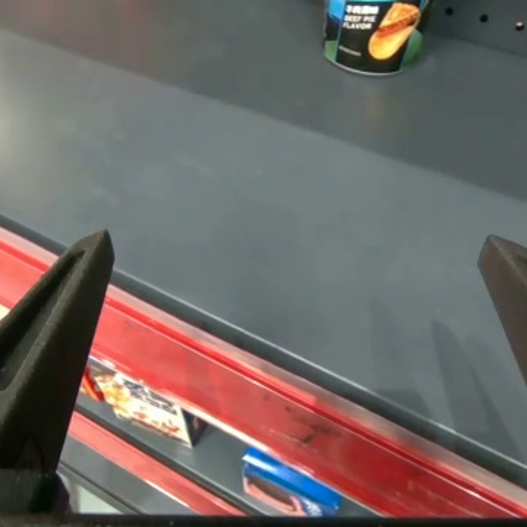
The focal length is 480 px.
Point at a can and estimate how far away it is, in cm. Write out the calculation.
Position in the image: (374, 28)
Endpoints: (325, 37), (422, 37)
Size in the image = 422 - 325 = 97 px
True size ~ 6.5 cm
Depth = focal length * true size / size in the image = 480 * 6.5 / 97 = 32.2 cm
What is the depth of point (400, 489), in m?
0.20
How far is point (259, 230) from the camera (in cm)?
24.4
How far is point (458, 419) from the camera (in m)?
0.19
